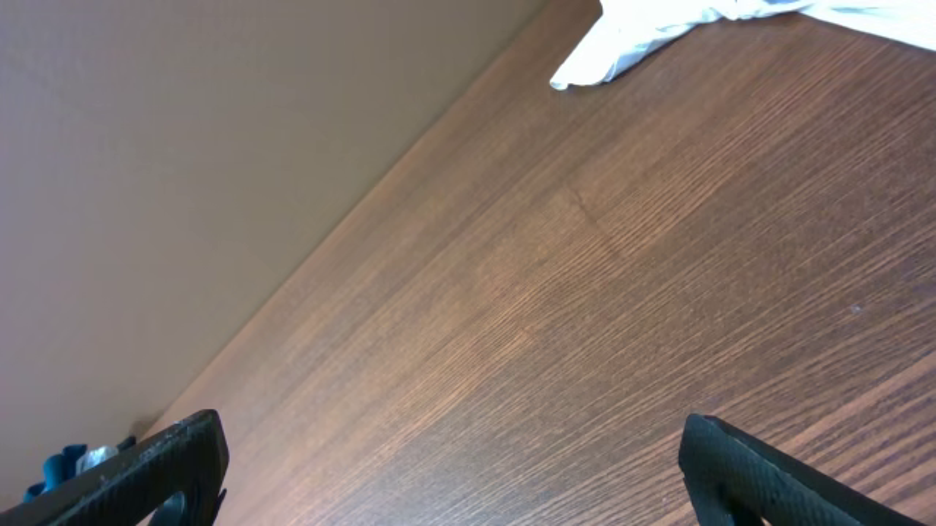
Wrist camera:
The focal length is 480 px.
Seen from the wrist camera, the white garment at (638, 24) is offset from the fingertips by 5.4 in to the right.
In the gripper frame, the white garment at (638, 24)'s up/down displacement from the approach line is 3.5 in up.
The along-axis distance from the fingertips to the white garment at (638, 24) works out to 13.7 in.
